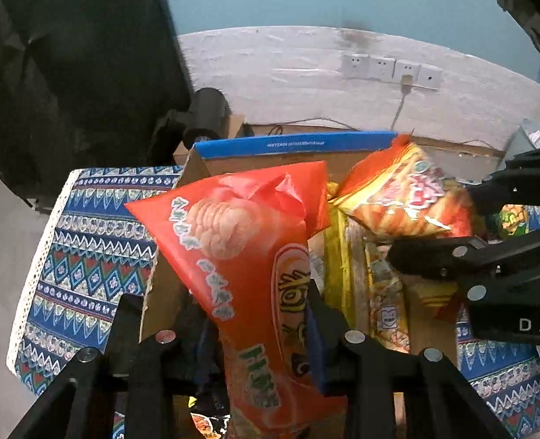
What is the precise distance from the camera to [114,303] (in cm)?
31.1

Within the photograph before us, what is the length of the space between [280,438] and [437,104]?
1.001m

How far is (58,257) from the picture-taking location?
0.334 m

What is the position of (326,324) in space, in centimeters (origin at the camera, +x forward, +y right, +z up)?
(8.7, 2.0, -3.6)

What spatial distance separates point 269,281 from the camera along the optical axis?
0.095 metres

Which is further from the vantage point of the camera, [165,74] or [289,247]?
[165,74]

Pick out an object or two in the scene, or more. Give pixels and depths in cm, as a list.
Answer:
- socket strip (390, 70): 68.8 cm
- dark packet (208, 425): 14.1 cm

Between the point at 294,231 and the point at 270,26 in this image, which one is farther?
the point at 270,26

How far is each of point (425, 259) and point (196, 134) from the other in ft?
2.409

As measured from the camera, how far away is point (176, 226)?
9.9cm

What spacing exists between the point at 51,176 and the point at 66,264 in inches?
11.65

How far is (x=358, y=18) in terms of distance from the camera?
0.567m

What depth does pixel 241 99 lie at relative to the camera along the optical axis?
0.866 m

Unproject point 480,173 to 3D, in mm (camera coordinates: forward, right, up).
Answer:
(818, 838, 177)

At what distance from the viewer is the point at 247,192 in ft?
0.356

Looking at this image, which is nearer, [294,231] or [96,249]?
[294,231]

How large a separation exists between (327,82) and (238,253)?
835 millimetres

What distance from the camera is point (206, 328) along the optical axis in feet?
0.277
